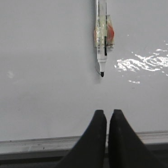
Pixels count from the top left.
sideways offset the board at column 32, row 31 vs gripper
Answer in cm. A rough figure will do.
11 centimetres left
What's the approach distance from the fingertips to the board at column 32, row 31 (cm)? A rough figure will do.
Around 23 centimetres
